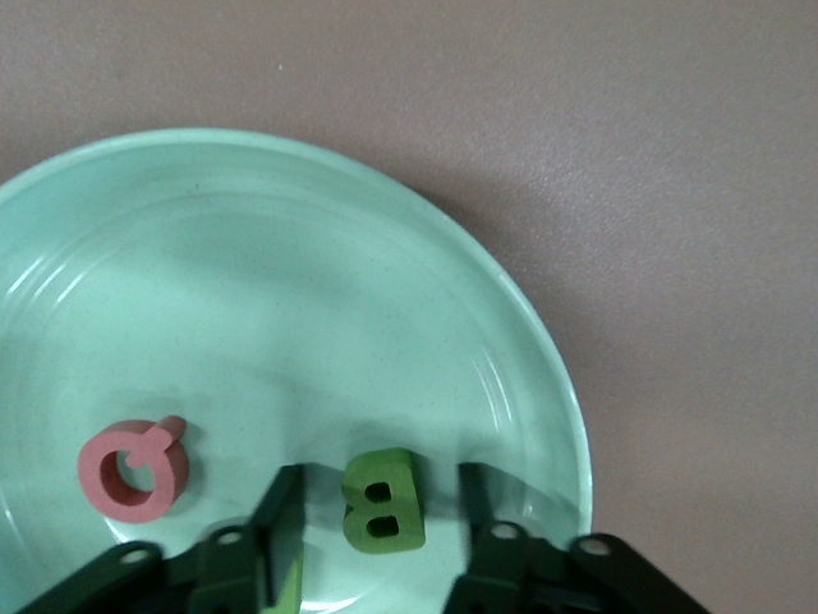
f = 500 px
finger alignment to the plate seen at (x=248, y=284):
3.6 cm to the left; 6.9 cm up
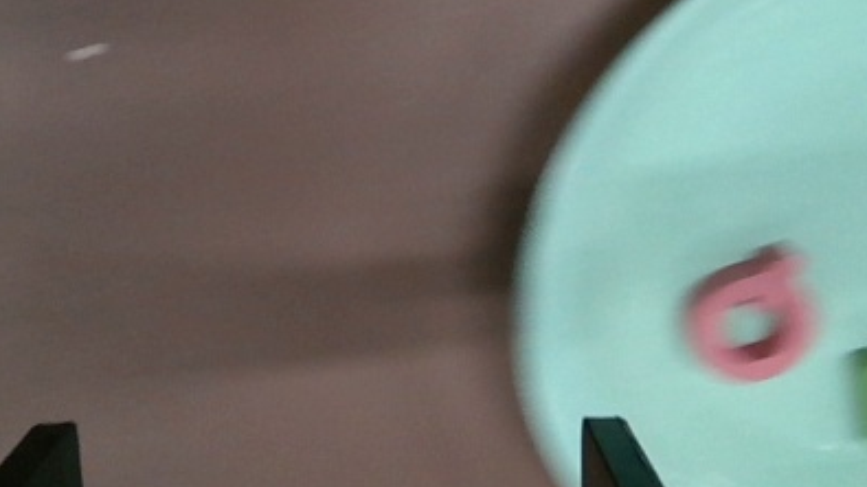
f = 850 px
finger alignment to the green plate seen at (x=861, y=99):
13.0 cm to the right; 6.0 cm up
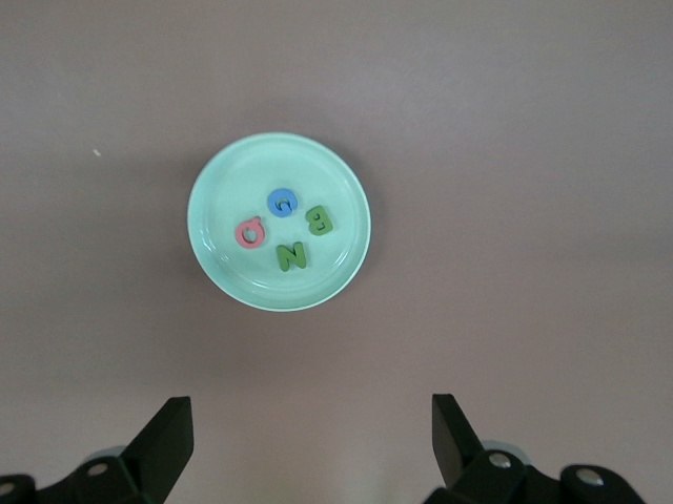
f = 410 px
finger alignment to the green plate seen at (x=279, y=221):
5.4 cm to the left; 6.2 cm up
